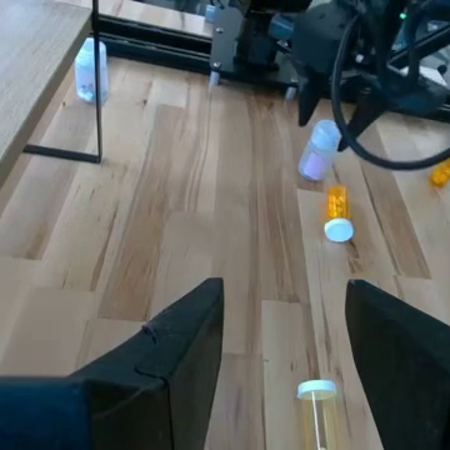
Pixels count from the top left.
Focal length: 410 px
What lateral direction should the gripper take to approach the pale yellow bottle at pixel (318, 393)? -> right
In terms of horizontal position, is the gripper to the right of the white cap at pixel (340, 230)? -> No
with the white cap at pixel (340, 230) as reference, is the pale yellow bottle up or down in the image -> down
